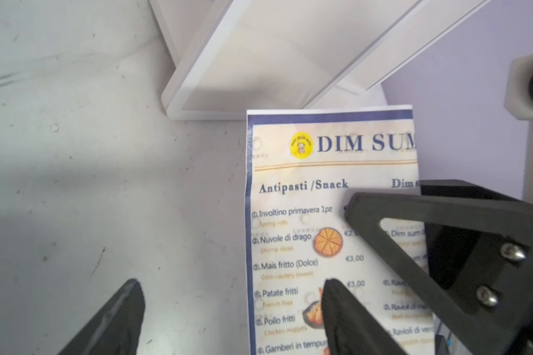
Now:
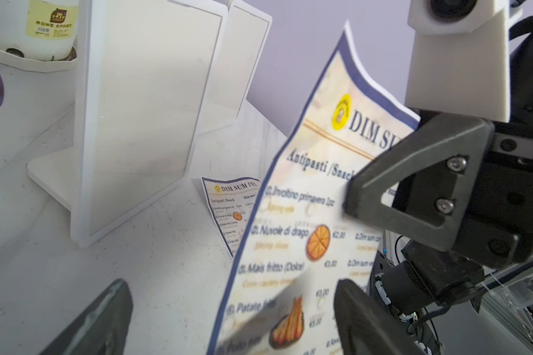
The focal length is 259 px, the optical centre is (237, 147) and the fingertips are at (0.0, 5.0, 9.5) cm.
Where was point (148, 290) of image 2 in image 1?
[212, 217]
